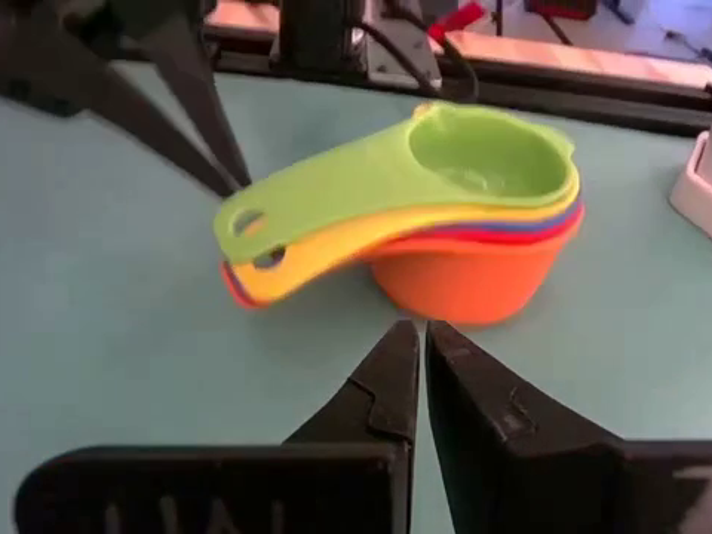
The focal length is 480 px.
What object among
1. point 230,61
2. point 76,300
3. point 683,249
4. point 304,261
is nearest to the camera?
point 304,261

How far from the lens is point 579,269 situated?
0.231 m

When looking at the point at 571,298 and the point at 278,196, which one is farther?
the point at 571,298

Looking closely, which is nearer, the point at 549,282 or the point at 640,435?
the point at 640,435

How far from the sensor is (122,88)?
5.91 inches

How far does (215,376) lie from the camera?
0.571ft

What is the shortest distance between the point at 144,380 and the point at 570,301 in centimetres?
17.8

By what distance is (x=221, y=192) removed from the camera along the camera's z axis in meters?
0.167

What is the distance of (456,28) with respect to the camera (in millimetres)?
311

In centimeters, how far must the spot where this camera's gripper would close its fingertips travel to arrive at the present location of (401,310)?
9.3

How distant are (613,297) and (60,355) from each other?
0.230m

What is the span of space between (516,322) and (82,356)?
0.167 m

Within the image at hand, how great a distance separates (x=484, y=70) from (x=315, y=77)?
131mm

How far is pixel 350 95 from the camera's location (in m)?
0.328

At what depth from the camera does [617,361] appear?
19.4 cm

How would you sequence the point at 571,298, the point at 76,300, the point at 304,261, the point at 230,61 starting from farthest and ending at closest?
the point at 230,61 → the point at 571,298 → the point at 76,300 → the point at 304,261

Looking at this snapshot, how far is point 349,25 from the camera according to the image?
30.7 centimetres

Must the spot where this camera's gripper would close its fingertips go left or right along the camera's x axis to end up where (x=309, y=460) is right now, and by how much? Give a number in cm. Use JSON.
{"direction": "left", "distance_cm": 2.1}

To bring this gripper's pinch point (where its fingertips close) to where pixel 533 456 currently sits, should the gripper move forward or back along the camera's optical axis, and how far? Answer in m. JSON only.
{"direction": "back", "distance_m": 0.056}

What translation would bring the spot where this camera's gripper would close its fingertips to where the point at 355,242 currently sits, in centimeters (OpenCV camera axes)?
(-1.7, -2.6, 3.8)

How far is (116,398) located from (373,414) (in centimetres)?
13.2

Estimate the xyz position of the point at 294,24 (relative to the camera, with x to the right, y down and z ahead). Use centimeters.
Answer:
(-3.8, -15.0, 30.2)

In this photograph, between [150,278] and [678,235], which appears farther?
[678,235]

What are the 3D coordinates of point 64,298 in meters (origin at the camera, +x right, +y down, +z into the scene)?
(-0.112, 0.012, 0.192)

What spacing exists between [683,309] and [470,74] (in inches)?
7.32

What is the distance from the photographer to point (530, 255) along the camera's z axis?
164mm

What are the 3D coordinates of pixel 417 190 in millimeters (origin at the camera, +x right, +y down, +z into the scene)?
(20, -25, 155)
